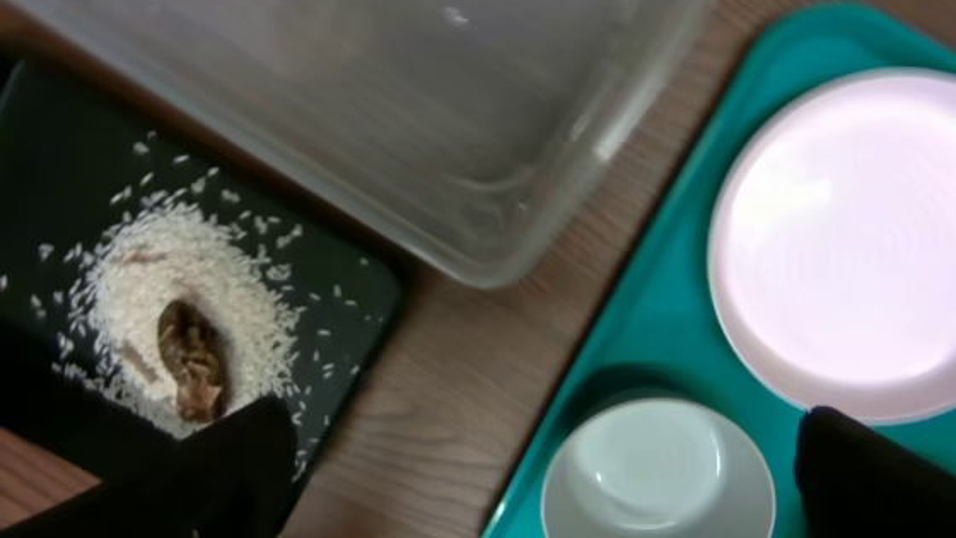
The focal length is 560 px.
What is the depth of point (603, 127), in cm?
20.1
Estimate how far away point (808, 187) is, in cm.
29.8
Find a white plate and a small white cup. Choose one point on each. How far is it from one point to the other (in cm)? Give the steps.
White plate: at (890, 236), depth ≈ 30.2 cm
Small white cup: at (658, 472), depth ≈ 32.6 cm
Difference across the image ≈ 18.5 cm
Depth difference = 32.6 - 30.2 = 2.4 cm
Distance = √(difference across the image² + depth difference²) = √(18.5² + 2.4²) = 18.7 cm
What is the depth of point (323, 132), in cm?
30.6
